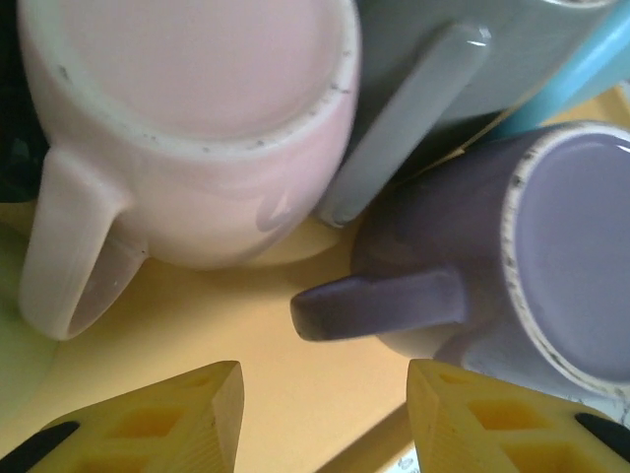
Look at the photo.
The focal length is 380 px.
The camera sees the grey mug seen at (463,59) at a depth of 3.6in.
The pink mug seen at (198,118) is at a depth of 2.4in.
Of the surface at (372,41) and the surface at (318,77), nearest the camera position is the surface at (318,77).
